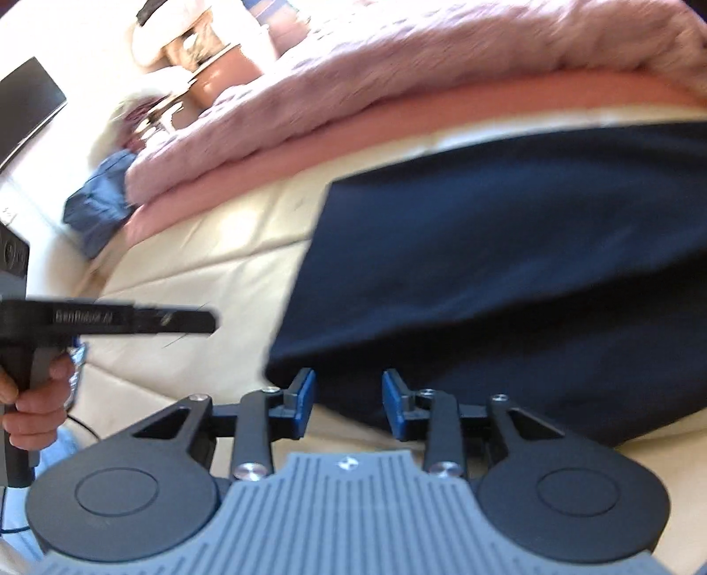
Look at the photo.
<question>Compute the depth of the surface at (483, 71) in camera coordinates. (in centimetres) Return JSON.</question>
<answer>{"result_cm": 31.0}</answer>
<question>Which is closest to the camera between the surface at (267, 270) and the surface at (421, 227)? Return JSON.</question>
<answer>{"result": "surface at (421, 227)"}</answer>
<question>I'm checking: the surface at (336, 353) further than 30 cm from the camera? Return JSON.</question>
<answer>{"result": false}</answer>
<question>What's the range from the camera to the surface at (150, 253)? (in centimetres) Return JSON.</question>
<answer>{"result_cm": 55.0}</answer>
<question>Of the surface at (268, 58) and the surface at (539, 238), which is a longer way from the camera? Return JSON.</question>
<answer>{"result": "surface at (268, 58)"}</answer>
